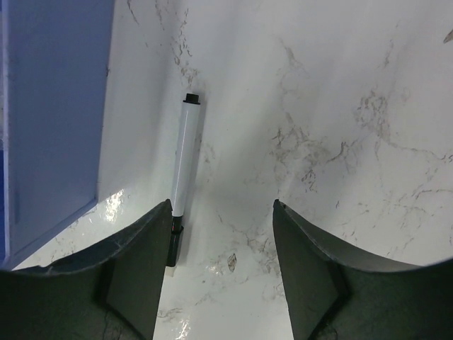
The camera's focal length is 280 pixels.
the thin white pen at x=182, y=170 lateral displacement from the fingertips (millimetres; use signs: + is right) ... -23
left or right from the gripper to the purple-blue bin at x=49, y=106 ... left
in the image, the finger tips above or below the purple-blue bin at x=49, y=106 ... below
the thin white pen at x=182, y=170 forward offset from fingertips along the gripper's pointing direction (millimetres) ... 25
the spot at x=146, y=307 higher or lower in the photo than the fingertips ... lower
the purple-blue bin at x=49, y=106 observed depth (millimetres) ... 114
